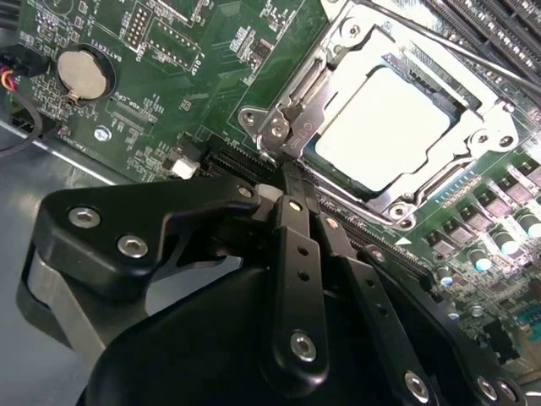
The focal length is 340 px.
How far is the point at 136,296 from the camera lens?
0.072 m

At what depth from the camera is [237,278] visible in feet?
0.268

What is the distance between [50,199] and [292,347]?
5.9 centimetres

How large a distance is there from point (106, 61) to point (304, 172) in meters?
0.095

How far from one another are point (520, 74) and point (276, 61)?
0.092m

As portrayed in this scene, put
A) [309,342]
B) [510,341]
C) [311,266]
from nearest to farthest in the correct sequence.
1. [309,342]
2. [311,266]
3. [510,341]

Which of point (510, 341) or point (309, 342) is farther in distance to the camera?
point (510, 341)

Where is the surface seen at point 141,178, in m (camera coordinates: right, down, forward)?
(-0.064, -0.011, 0.168)

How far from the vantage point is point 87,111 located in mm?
150

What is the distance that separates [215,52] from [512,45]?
0.109m

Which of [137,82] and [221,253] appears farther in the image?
[137,82]

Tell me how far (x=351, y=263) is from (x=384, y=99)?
0.220 ft

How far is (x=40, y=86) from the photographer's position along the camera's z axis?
0.145 metres

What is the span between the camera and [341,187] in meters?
0.156

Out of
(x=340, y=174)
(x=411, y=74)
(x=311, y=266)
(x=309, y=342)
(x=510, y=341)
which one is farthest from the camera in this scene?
(x=510, y=341)

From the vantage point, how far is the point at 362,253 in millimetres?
118

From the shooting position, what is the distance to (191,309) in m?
0.068

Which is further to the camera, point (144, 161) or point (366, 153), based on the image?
point (144, 161)

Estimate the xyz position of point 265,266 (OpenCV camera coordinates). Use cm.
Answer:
(-0.1, 1.8, 9.1)

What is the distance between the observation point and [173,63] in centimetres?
13.5

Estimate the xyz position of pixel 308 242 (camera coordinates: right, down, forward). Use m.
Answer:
(0.011, 0.012, 0.097)

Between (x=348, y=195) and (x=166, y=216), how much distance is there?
0.096 m

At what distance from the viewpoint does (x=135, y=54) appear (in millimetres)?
134
